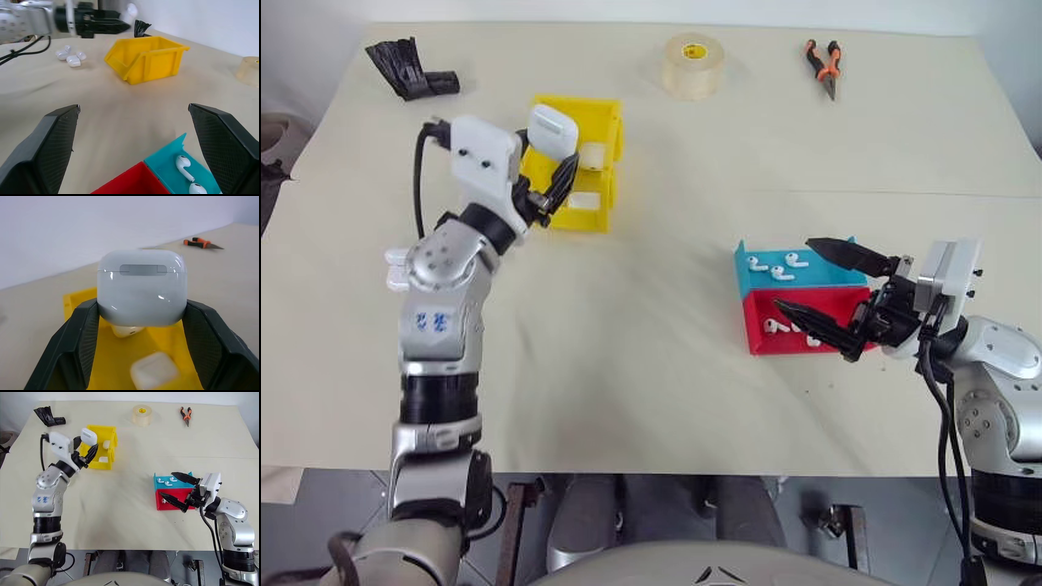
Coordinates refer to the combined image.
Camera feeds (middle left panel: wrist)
Depth to the surface at (131, 282), please. Answer in centimetres. Answer: about 8.8 centimeters
Depth to the case near (141, 287), please. Answer in centimetres. Answer: about 8.8 centimeters
Depth to the surface at (113, 318), please. Answer in centimetres. Answer: about 9.1 centimeters
Depth to the surface at (82, 321), please. Answer in centimetres. Answer: about 7.1 centimeters
Depth to the surface at (159, 362), please. Answer in centimetres. Answer: about 18.4 centimeters
